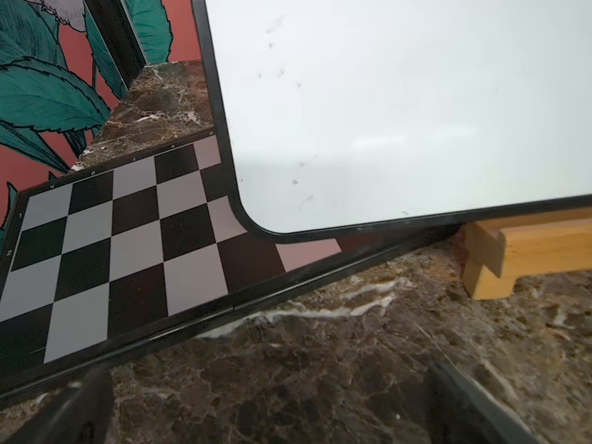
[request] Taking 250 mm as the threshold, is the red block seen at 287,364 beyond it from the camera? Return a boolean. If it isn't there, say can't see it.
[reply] can't see it
